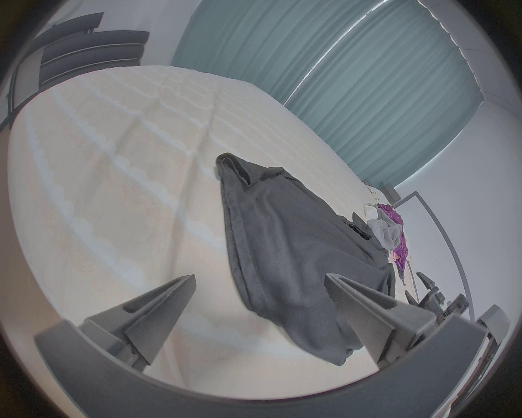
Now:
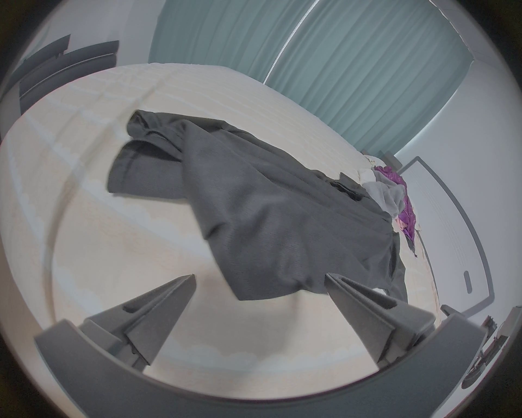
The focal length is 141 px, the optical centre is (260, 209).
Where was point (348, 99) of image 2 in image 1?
[360, 131]
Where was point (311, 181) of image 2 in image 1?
[341, 228]
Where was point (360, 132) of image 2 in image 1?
[366, 163]
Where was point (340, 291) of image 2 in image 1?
on the gripper
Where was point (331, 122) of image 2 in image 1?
[340, 150]
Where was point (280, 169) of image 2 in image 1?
[325, 220]
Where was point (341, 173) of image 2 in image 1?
[353, 213]
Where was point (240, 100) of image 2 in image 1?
[279, 134]
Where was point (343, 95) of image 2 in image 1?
[355, 128]
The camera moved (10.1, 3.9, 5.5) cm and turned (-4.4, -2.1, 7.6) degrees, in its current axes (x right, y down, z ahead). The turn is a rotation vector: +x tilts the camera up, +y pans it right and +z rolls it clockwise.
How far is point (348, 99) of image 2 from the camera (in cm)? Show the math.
Match in image 1: (360, 131)
Lens distortion: too large to triangulate
Depth by eye ≈ 101.0 cm
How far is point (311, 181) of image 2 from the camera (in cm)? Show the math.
Match in image 1: (341, 228)
Lens distortion: too large to triangulate
Depth by eye ≈ 20.6 cm
